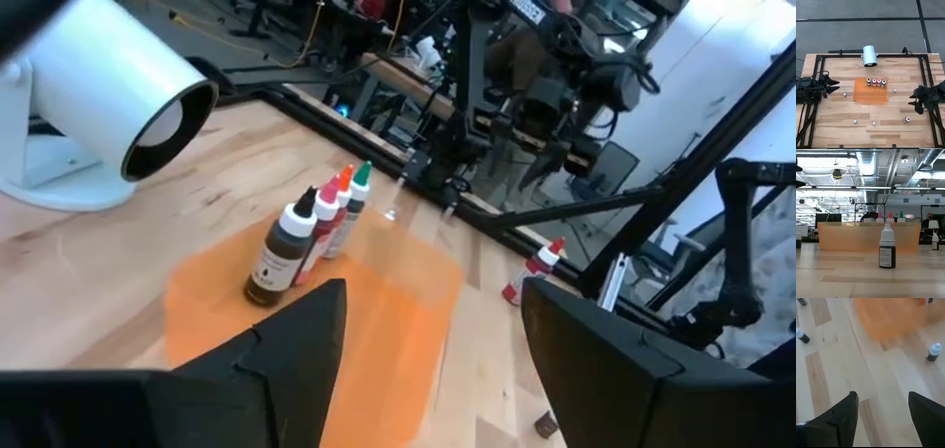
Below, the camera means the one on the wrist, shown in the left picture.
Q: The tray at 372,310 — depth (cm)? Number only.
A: 44.3
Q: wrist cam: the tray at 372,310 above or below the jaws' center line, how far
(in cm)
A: down 18.1
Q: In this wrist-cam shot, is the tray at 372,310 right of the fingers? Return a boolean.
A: False
